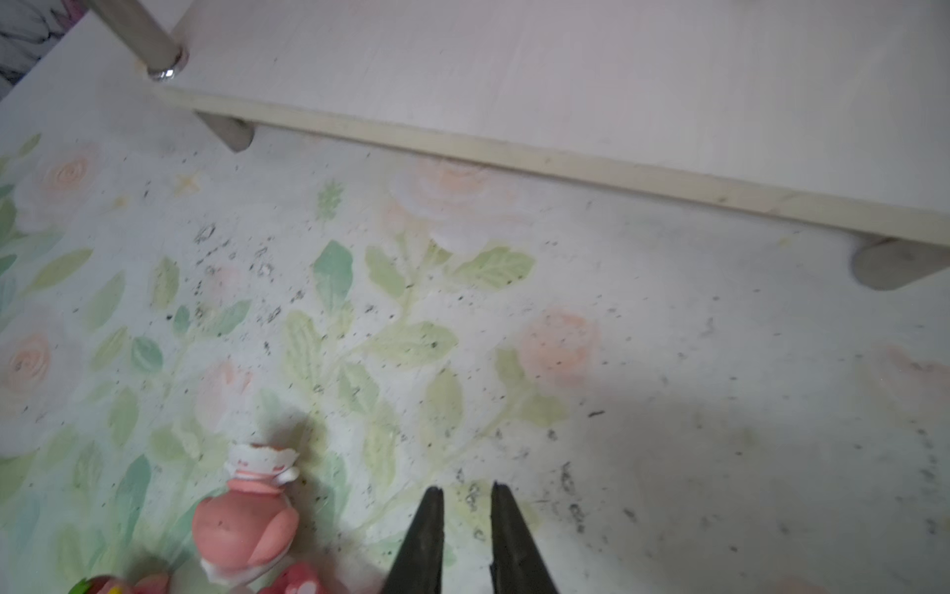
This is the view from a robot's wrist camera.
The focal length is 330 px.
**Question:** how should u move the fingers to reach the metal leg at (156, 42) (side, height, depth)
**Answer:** The fingertips need to go 19.8 cm left, 13.9 cm up and 21.0 cm forward.

